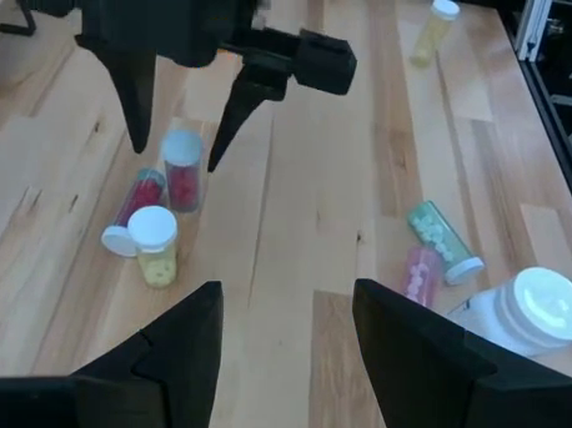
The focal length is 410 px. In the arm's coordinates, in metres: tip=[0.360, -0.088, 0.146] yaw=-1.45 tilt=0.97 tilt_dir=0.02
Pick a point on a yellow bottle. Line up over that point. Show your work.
Yellow bottle: at (154, 243)
Spot straight below the gripper: (234, 411)
Gap right in the picture ≈ -0.051 m
Gap up in the picture ≈ 0.072 m
Picture right, in the arm's axes = (cos(yaw), sin(yaw)) = (cos(-1.45), sin(-1.45)) = (0.121, -0.993)
Picture up, in the arm's axes = (-sin(yaw), cos(yaw)) = (0.993, 0.121)
Move = gap right × picture right + gap up × picture up = -0.051 × (0.121, -0.993) + 0.072 × (0.993, 0.121) = (0.065, 0.059) m
Goal = tip + move = (0.360, -0.088) + (0.065, 0.059) = (0.425, -0.029) m
Length of the move = √(0.065² + 0.059²) = 0.088 m
Lined up to begin with (within 0.02 m)? 0.088 ≥ 0.02, so no
